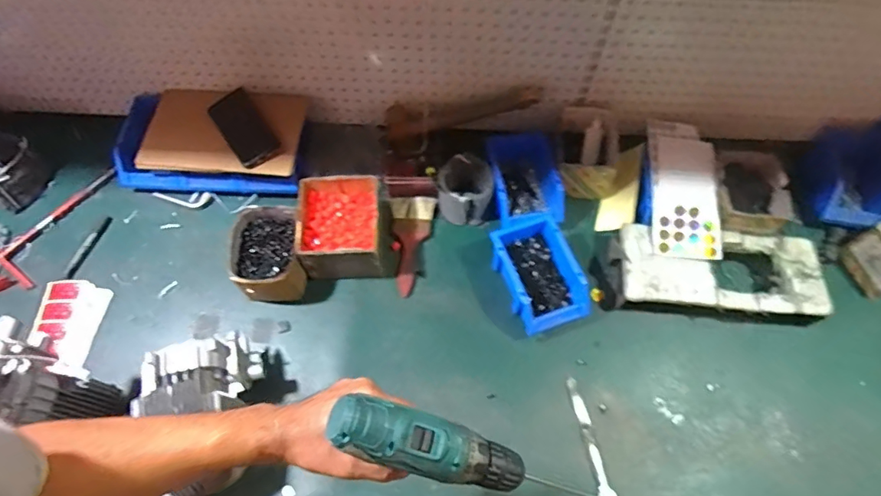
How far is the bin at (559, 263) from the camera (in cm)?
83.5
